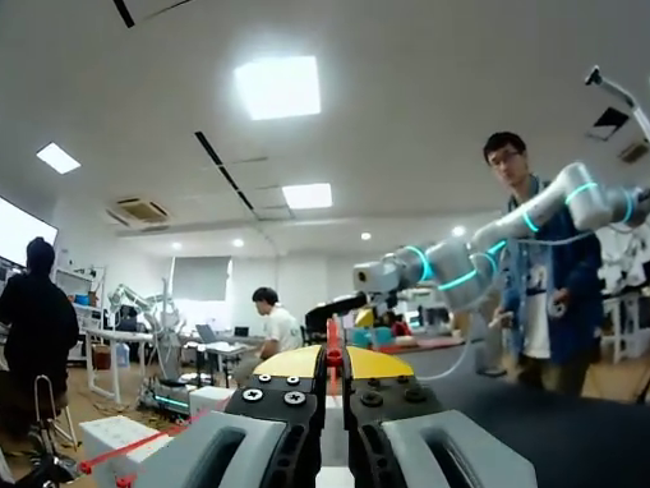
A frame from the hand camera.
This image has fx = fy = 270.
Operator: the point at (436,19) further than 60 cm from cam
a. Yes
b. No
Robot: a
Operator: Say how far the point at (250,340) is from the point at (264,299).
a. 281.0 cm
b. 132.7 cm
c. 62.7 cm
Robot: a
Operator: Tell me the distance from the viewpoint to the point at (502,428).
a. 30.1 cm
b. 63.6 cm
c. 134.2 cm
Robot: a
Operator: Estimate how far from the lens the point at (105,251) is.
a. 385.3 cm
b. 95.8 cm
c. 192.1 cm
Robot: a
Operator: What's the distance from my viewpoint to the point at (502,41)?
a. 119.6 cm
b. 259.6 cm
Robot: a
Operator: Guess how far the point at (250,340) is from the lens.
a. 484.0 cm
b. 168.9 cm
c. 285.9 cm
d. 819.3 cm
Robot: a
